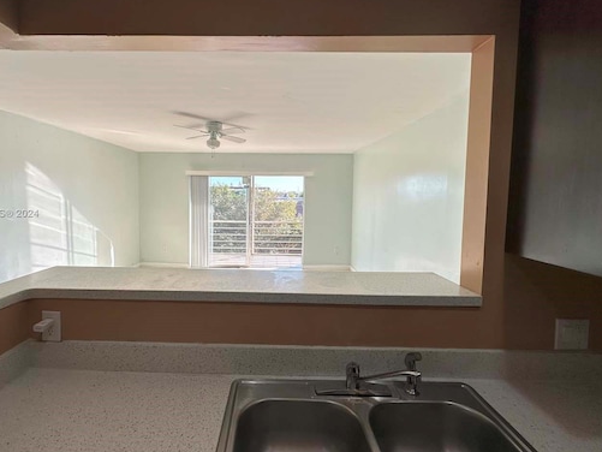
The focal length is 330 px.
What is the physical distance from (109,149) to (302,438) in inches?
216

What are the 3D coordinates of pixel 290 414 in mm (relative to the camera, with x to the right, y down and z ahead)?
(-40, 575, 1034)

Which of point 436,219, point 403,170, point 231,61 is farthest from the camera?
point 403,170

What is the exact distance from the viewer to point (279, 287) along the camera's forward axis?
123cm

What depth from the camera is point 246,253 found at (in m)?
6.78

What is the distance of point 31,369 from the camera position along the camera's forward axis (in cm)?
107

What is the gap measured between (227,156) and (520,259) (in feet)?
18.7

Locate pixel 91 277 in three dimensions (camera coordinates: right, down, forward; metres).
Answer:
(-0.85, 0.21, 1.26)

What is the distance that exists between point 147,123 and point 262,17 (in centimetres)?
289

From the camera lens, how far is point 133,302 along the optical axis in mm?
1122

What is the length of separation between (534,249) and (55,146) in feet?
15.2

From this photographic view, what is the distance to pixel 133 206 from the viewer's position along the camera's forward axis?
6119mm

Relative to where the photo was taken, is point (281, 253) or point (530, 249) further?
point (281, 253)

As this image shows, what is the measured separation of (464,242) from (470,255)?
0.06 m

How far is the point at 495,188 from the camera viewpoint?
118cm

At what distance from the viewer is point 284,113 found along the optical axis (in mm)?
3029

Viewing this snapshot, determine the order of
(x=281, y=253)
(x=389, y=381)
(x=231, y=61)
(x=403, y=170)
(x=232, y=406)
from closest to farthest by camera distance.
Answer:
(x=232, y=406)
(x=389, y=381)
(x=231, y=61)
(x=403, y=170)
(x=281, y=253)

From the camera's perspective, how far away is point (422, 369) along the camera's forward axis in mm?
1199

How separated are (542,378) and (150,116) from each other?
3.36 metres

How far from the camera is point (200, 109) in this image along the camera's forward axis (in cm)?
287

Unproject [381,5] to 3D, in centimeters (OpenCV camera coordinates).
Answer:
(26, -72, 108)

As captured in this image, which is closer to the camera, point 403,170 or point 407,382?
point 407,382
